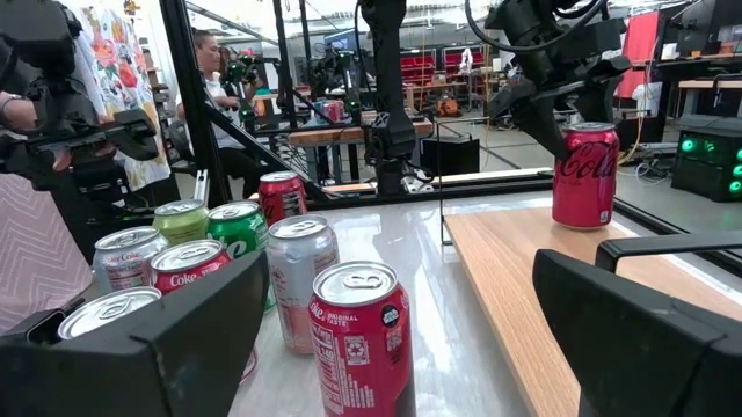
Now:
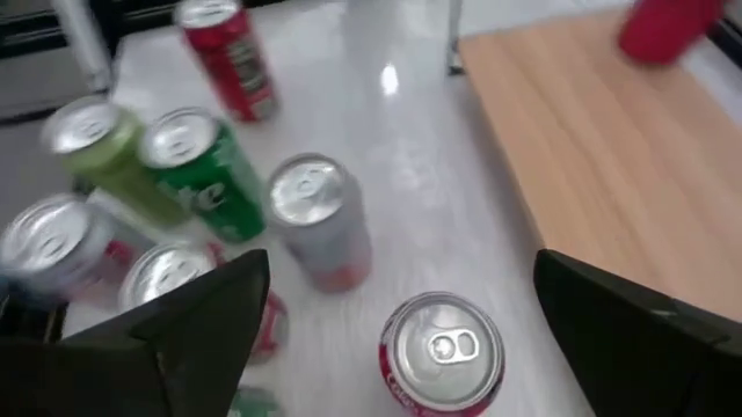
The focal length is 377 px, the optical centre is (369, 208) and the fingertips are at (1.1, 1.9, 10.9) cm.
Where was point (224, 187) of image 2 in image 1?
[246, 248]
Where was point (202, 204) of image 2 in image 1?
[228, 254]
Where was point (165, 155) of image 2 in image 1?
[219, 215]
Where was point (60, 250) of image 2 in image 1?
[131, 242]
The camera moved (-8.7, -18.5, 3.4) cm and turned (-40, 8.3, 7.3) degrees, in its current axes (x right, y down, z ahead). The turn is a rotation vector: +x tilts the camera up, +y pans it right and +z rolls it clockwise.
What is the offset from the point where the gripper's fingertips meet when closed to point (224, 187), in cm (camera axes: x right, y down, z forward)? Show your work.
Same point in image 1: (246, 248)
Lens distortion: small
With the camera's turn undone = (246, 248) rotated by (40, -8.3, -7.3) degrees = (138, -27)
Shift in y = -27 - 187 = -214 px
Pixels from centre = -27 - 208 = -235 px
Depth = (focal length * move down - pixels from centre * move ahead) / shift = (377 * (-18.5) - (-235) * 3.4) / (-214) = (-6974.5 - (-799)) / (-214) = -6175.5 / (-214) = 28.9 cm
Right of the camera: about -11.2 cm
Down from the camera: about -1.7 cm
Offset = (right, down, depth) - fingertips = (-11.2, -1.7, 28.9) - (1.1, 1.9, 10.9) = (-12.3, -3.6, 18.0) cm
Between the fingers? no
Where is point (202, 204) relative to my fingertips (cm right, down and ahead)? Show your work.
Same point in image 1: (228, 254)
Lens distortion: small
With the camera's turn undone = (228, 254) rotated by (40, -8.3, -7.3) degrees = (118, -16)
Shift in y = -16 - 204 = -220 px
Pixels from centre = -16 - 208 = -224 px
Depth = (focal length * move down - pixels from centre * move ahead) / shift = (377 * (-18.5) - (-224) * 3.4) / (-220) = (-6974.5 - (-761.6)) / (-220) = -6212.9 / (-220) = 28.2 cm
Right of the camera = (x - centre x) * depth / focal length = (202 - 369) * 28.2 / 377 = -12.5 cm
Down from the camera = (y - centre y) * depth / focal length = (204 - 208) * 28.2 / 377 = -0.3 cm
Offset = (right, down, depth) - fingertips = (-12.5, -0.3, 28.2) - (1.1, 1.9, 10.9) = (-13.6, -2.2, 17.3) cm
Between the fingers? no
